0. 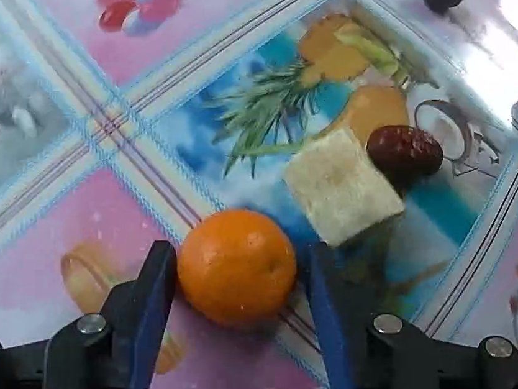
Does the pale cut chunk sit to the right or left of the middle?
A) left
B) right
B
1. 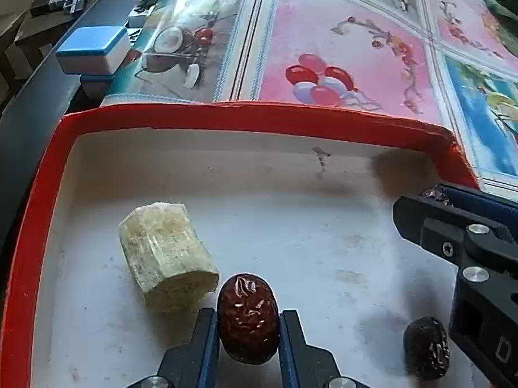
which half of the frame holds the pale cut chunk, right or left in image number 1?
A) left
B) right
A
